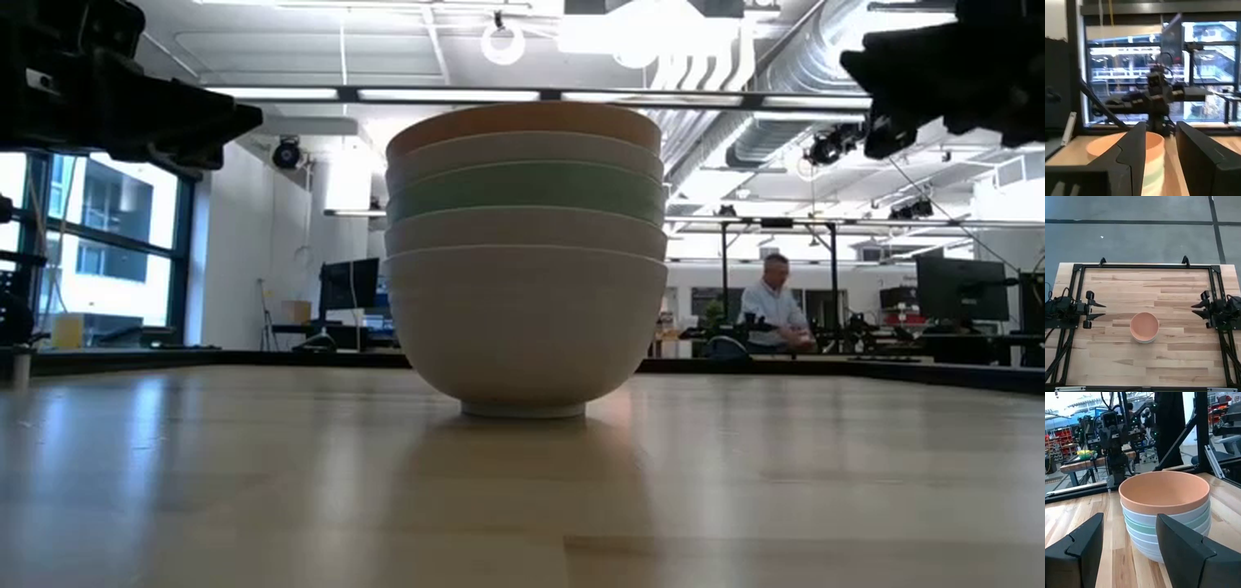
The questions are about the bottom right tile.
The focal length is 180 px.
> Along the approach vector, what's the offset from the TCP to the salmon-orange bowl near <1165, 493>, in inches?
Approx. 9.6in.
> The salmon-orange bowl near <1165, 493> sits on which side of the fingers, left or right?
Right.
